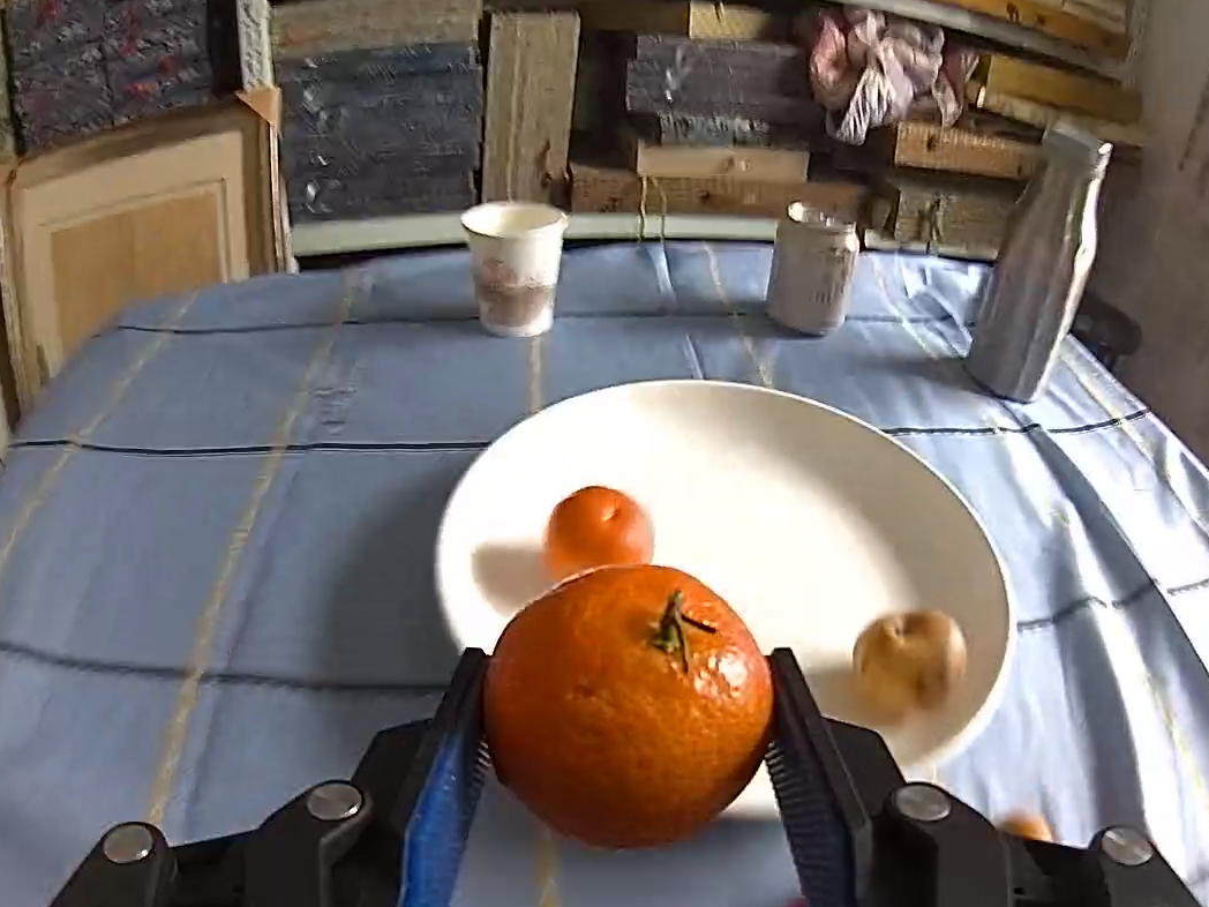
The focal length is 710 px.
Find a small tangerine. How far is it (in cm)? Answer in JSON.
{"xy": [599, 530], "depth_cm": 28.5}
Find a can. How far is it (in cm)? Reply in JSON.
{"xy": [812, 264], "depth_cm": 49.4}
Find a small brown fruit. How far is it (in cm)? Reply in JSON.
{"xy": [910, 659], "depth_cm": 24.6}
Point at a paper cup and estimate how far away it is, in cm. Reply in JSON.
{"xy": [512, 264], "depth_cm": 46.2}
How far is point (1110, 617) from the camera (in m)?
0.311
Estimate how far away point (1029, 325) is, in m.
0.454
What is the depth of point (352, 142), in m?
1.140
